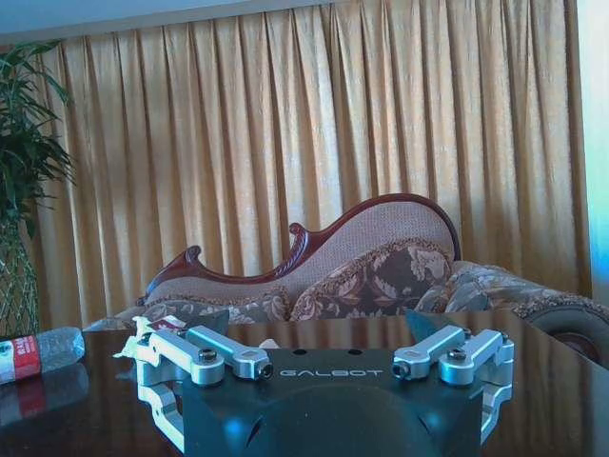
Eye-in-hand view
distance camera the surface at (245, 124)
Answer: 2.46 meters
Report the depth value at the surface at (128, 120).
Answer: 2.53 meters
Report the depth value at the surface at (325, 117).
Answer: 2.38 meters
